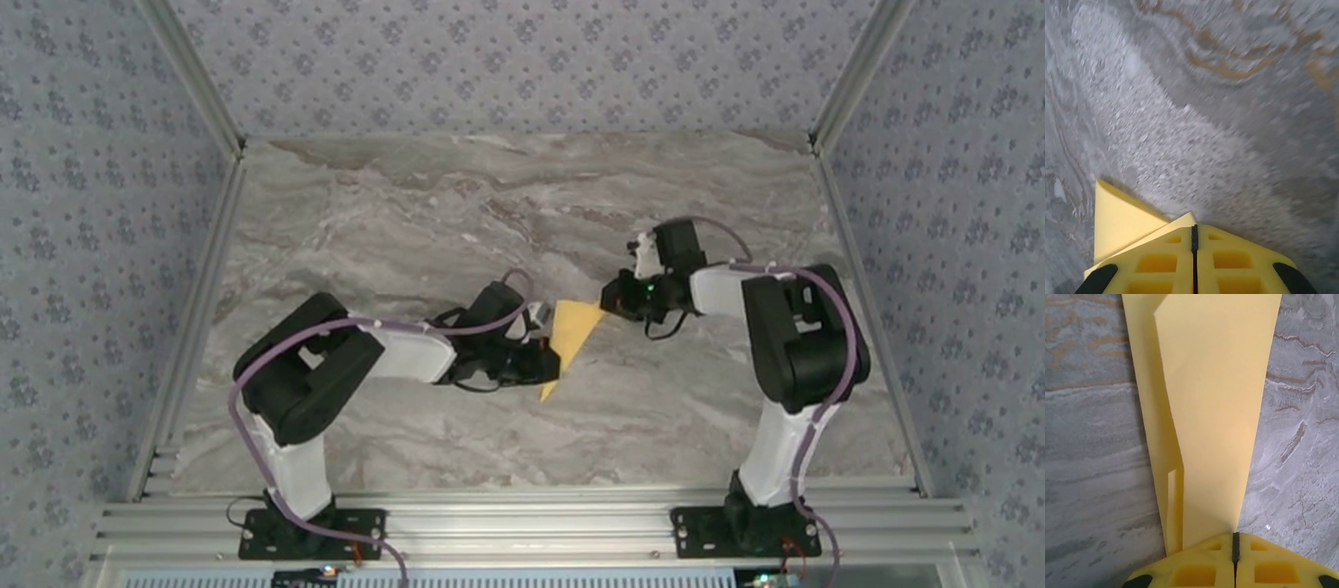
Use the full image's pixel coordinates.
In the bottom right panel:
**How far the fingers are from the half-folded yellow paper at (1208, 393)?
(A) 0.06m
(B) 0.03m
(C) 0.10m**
A

